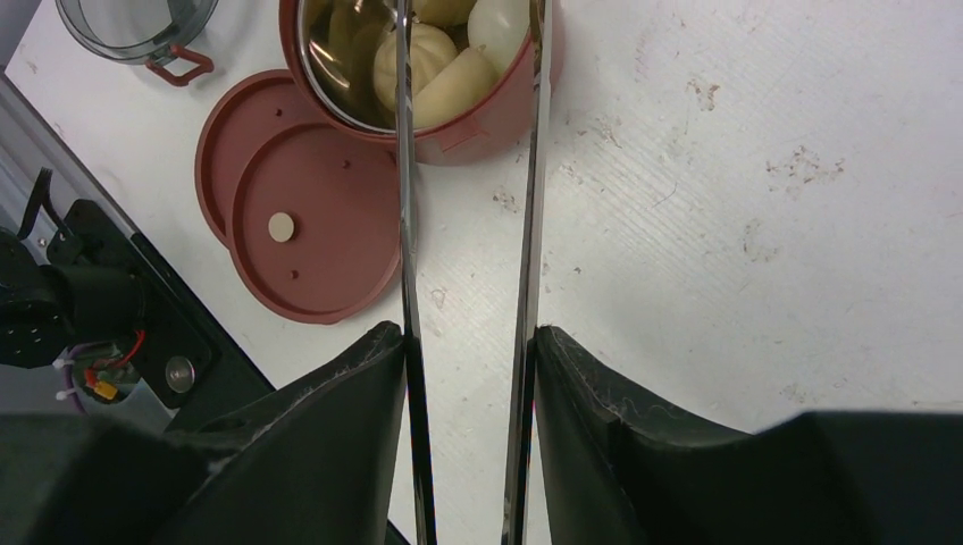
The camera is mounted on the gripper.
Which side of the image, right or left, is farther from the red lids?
right
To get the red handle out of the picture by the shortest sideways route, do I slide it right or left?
left
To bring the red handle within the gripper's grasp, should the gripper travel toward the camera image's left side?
yes
